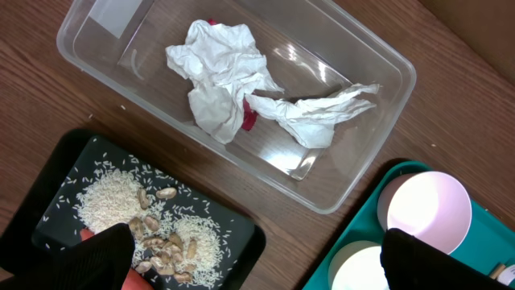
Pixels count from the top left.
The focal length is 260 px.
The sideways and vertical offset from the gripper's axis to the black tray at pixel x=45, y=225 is 27cm left and 16cm down.
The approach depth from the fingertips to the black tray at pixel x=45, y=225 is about 18cm.
